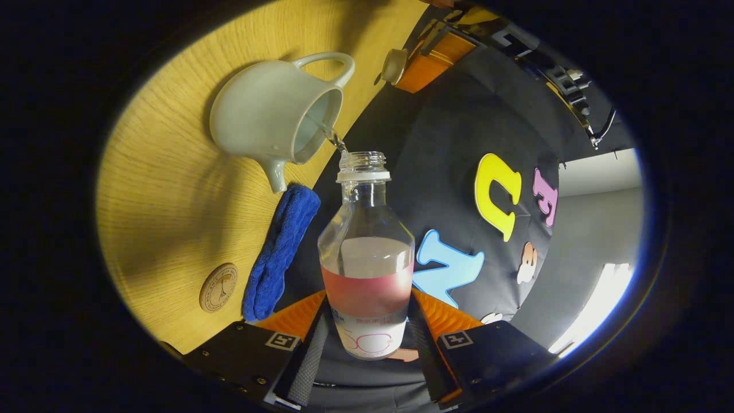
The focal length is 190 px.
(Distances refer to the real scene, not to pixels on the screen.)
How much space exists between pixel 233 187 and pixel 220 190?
23 millimetres

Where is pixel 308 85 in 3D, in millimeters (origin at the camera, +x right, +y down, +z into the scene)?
(-32, -76, 71)

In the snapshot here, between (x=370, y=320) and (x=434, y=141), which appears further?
(x=434, y=141)

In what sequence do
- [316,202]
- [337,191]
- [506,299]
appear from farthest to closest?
[506,299] → [337,191] → [316,202]

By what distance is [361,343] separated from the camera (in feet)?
0.32

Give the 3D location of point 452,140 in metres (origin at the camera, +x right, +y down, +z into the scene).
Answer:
(0.288, -0.274, 0.525)

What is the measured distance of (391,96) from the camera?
497 millimetres

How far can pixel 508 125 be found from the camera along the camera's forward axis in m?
0.50

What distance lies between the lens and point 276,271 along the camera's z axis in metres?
0.32

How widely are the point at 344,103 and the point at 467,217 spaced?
1.714ft

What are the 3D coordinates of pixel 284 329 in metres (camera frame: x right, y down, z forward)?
(-0.045, 0.072, 0.070)

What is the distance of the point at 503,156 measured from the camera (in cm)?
55.5

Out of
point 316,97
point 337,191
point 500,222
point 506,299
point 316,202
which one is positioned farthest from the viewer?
point 506,299

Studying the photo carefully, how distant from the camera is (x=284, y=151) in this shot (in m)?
0.09

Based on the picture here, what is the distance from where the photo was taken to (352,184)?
8.9 centimetres

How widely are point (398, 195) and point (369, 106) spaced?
1.134 feet

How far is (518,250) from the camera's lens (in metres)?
0.62

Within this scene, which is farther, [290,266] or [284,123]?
[290,266]

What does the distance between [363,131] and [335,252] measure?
1.660ft

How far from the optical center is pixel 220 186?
0.13 m

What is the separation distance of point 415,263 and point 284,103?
1.741 ft

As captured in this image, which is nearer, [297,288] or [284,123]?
[284,123]

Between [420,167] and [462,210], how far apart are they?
0.690ft
